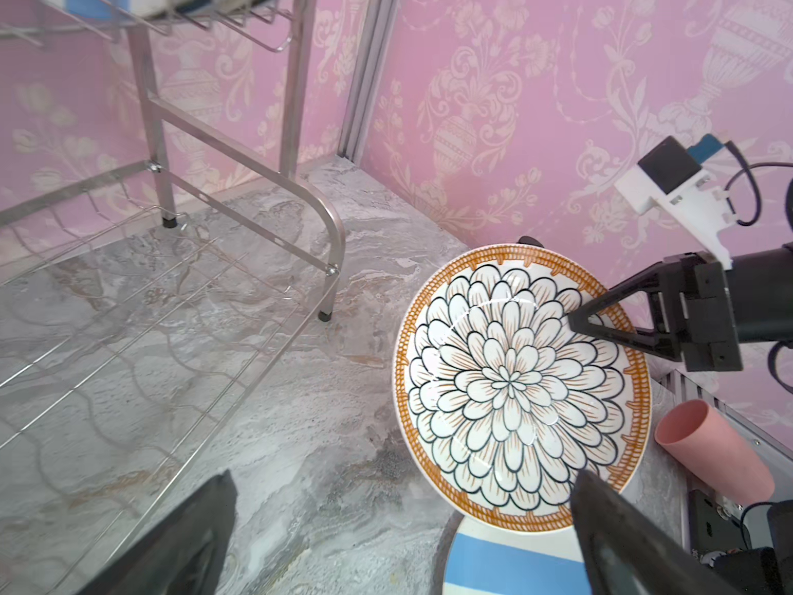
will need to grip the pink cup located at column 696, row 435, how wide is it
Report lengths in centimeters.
Around 6.9 cm, I'd say.

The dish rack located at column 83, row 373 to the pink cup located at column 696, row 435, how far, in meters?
The distance is about 0.658 m.

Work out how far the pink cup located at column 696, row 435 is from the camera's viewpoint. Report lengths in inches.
I'd estimate 16.6 in.

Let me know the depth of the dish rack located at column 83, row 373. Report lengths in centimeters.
The depth is 30.6 cm.

